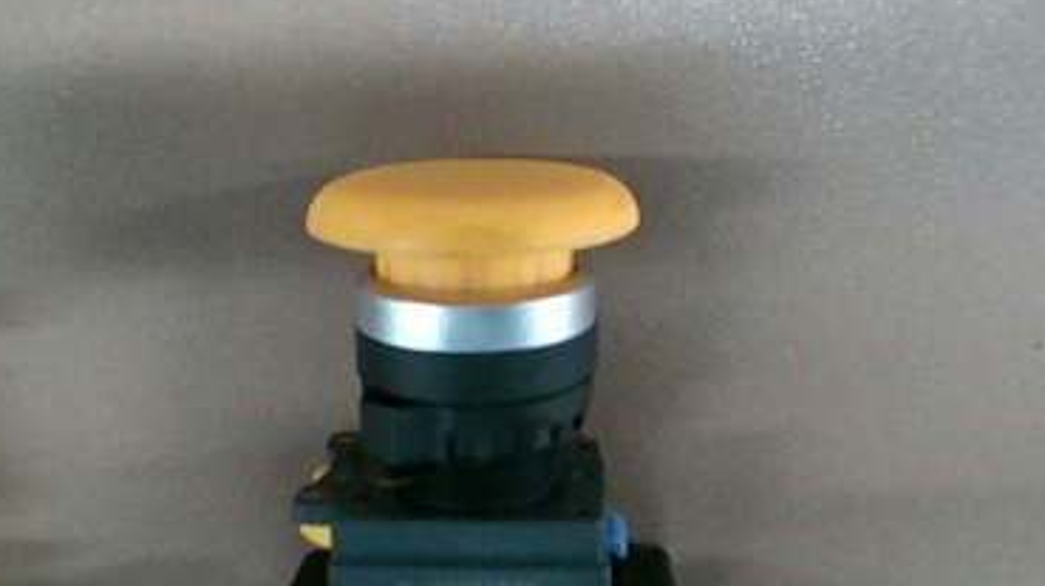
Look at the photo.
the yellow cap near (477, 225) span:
39 mm
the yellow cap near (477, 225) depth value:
125 mm
